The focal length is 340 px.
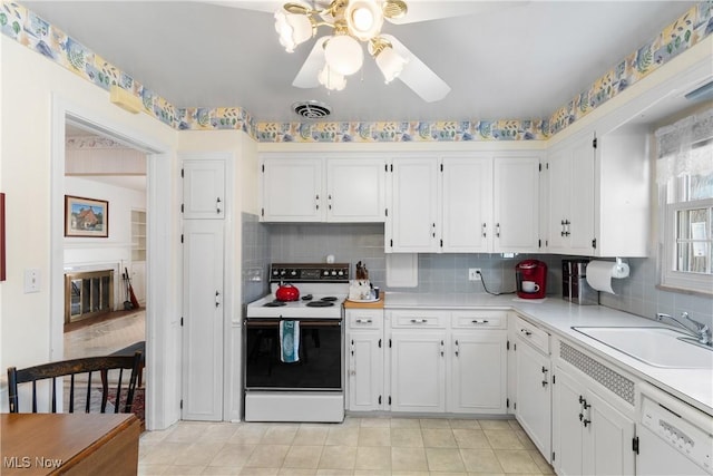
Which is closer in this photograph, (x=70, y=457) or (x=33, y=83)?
(x=70, y=457)

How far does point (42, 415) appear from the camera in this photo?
1.16m

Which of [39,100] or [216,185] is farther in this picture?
[216,185]

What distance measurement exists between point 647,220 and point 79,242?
7.44m

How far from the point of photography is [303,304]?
2762 mm

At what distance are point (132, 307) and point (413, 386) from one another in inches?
248

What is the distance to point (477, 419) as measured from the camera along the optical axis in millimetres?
2709

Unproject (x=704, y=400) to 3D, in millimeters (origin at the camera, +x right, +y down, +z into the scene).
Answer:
(1074, 502, 1051)

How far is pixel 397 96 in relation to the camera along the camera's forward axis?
243cm

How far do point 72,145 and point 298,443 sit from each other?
376 centimetres

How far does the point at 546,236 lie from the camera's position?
9.27 ft

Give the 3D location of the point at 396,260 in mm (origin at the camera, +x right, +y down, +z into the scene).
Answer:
(378, 213, 3256)

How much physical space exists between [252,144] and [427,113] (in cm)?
149

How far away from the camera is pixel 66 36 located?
1.77 meters

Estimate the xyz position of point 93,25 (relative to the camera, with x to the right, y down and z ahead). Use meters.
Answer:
(-1.30, -1.05, 1.69)

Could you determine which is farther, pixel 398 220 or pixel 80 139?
pixel 80 139

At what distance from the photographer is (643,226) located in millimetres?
2141

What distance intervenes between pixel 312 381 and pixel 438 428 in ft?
3.34

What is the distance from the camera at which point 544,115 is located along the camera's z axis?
280cm

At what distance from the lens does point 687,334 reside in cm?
179

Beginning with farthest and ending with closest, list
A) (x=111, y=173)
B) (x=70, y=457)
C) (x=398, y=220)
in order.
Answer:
(x=111, y=173)
(x=398, y=220)
(x=70, y=457)

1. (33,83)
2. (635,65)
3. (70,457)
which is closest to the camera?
(70,457)

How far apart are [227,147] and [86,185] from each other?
16.1ft
